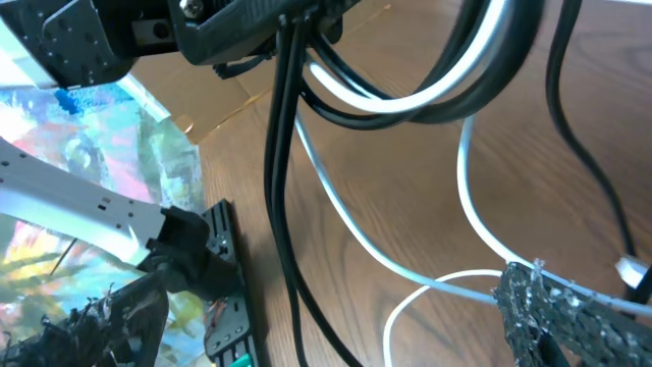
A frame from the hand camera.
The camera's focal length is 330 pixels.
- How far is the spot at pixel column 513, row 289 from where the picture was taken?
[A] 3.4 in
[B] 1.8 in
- A
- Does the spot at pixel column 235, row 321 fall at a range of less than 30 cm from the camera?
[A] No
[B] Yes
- A
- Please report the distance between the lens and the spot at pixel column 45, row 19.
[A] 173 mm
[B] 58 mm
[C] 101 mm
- A
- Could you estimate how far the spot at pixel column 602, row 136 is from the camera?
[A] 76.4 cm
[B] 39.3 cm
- B
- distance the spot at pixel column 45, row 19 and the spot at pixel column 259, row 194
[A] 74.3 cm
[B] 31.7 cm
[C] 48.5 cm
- C
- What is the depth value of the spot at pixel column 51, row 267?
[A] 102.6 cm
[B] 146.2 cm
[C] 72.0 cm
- A
